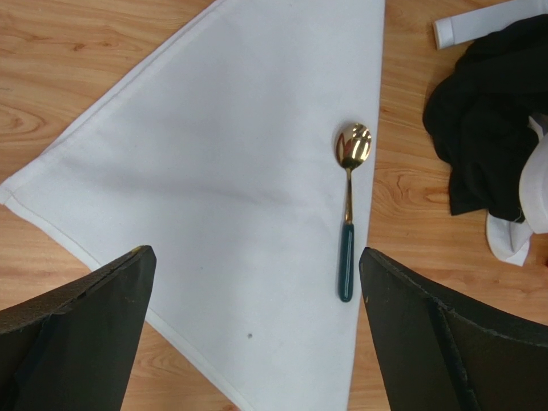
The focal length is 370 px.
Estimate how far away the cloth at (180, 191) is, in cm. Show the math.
Real size ≈ 30.2 cm
Opposite edges: (14, 175), (343, 208)
Size in the image = √((343 - 14)² + (208 - 175)²) = 331 px
Distance from the camera = focal length · real size / size in the image = 370 · 30.2 / 331 = 33.8 cm
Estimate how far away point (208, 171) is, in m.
0.342
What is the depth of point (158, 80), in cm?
32.1
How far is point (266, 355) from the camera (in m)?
0.380
